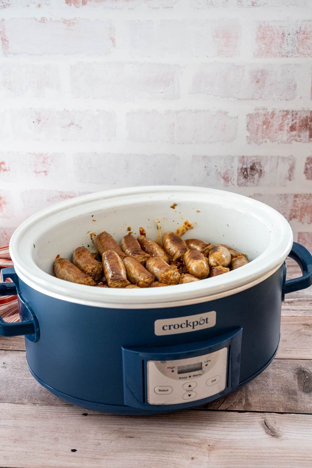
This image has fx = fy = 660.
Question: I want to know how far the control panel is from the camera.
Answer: About 70.6 centimetres

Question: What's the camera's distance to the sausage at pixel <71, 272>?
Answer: About 79.8 centimetres

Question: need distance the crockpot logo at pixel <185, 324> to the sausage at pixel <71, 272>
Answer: About 18.1 centimetres

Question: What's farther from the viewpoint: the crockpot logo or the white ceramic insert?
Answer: The white ceramic insert

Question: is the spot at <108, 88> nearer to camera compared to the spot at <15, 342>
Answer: Nope

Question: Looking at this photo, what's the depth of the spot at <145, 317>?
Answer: About 67.7 centimetres

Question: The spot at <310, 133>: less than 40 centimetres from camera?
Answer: Nope

